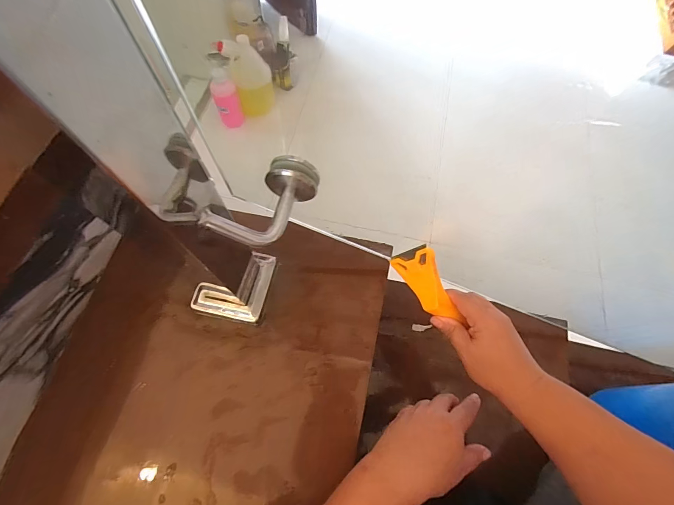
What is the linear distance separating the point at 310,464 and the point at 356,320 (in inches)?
6.06

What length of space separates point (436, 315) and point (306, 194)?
189 millimetres

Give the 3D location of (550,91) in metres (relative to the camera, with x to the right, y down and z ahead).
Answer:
(1.034, -0.777, 1.584)

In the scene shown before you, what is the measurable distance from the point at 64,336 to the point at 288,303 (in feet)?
0.812

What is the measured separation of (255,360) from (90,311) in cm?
21.6

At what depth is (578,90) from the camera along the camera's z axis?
60.40 inches

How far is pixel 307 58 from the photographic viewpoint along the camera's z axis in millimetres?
1567

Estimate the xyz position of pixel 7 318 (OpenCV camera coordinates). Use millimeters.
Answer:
(-298, 60, 297)

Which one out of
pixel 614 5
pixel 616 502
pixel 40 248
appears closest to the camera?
pixel 616 502

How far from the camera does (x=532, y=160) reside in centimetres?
150.7

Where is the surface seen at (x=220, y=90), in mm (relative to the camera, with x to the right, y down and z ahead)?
(-438, -611, 1237)

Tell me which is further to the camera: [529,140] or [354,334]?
[529,140]

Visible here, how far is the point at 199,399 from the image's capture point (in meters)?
0.351

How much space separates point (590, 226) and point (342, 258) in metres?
1.297

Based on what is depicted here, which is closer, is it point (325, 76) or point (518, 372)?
point (518, 372)

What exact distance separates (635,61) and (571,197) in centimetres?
89.4

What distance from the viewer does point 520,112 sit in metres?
1.602

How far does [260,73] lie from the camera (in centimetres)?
128.3

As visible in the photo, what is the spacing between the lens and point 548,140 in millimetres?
1542

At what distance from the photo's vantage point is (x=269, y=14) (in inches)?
66.50

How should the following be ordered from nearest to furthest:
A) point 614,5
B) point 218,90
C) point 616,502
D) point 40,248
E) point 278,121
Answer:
point 616,502
point 40,248
point 218,90
point 278,121
point 614,5

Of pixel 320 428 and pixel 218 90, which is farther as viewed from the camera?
pixel 218 90

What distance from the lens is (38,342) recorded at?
33.5 centimetres
